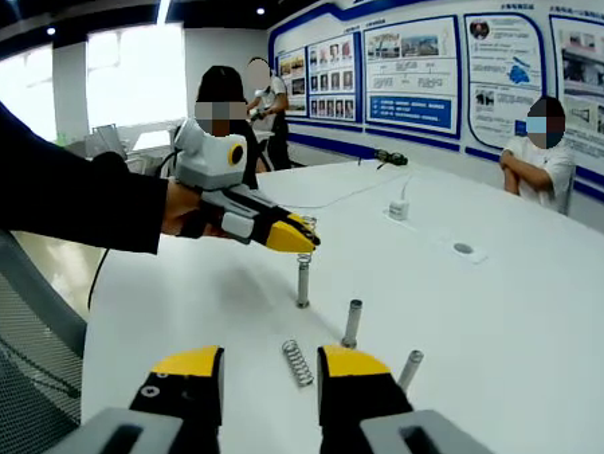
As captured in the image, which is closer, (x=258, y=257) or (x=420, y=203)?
(x=258, y=257)

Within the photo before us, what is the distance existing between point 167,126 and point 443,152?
154.36 inches

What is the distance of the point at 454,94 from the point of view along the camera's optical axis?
1885 mm

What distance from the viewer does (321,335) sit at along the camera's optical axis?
0.954 feet

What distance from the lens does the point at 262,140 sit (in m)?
2.30

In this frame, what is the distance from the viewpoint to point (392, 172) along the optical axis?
984mm

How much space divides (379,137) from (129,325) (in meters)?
2.90

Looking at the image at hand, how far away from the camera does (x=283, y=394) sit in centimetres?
22.0

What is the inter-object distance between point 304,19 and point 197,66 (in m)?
1.88

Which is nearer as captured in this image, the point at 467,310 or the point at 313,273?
the point at 467,310

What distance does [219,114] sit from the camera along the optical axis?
916 mm

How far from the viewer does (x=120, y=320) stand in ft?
0.93

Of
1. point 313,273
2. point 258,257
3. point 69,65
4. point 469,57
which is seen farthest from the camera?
point 69,65

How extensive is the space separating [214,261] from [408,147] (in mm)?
2501

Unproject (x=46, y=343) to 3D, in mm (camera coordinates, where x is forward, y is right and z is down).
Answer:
(195, -276, 136)

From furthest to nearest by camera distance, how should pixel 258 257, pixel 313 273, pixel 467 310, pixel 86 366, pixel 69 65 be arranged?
1. pixel 69 65
2. pixel 258 257
3. pixel 313 273
4. pixel 467 310
5. pixel 86 366

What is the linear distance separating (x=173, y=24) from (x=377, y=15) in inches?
127.46

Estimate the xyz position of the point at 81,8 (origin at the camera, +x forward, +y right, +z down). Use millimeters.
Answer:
(2049, -2926, -3008)

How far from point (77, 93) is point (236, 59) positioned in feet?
9.04

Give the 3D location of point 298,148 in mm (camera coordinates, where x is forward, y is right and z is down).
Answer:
(4264, -40, -1214)

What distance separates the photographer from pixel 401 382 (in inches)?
7.97

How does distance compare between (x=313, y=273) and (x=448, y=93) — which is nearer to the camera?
(x=313, y=273)

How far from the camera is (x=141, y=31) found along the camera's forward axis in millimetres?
3104
